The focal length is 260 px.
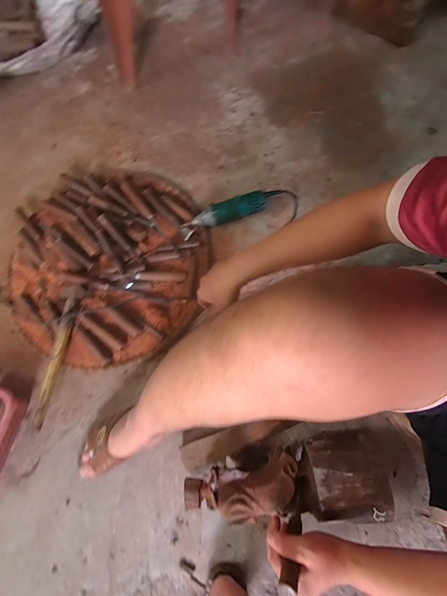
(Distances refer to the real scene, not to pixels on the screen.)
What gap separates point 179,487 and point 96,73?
3.564ft

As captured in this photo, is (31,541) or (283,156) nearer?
(31,541)

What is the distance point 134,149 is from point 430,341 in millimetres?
796

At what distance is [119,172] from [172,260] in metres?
0.277

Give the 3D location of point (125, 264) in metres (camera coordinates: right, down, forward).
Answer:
(-0.236, -0.080, 0.640)

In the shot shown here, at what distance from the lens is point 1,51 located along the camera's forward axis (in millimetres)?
734

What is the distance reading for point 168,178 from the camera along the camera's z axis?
71.4 cm

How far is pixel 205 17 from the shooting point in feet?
2.542

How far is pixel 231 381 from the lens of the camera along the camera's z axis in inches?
8.45

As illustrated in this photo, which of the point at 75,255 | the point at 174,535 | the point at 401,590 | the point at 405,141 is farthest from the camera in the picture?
the point at 405,141

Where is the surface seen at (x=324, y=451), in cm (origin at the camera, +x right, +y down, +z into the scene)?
(17.8, 27.0, 46.4)

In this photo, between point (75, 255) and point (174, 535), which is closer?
point (174, 535)

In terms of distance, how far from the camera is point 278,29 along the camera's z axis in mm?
780

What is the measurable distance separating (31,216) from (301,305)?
75.2 cm

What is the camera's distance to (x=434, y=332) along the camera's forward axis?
9.08 inches

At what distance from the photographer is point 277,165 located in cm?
71.9

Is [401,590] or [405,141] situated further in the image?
[405,141]

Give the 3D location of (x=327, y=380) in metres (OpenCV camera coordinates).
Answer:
(0.071, 0.056, 0.181)

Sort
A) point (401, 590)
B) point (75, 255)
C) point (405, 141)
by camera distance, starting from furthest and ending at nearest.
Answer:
1. point (405, 141)
2. point (75, 255)
3. point (401, 590)

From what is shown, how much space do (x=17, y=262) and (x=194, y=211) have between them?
0.455 m

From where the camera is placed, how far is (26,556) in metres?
0.508

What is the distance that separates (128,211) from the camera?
0.662m

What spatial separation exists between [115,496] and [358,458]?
18.63 inches
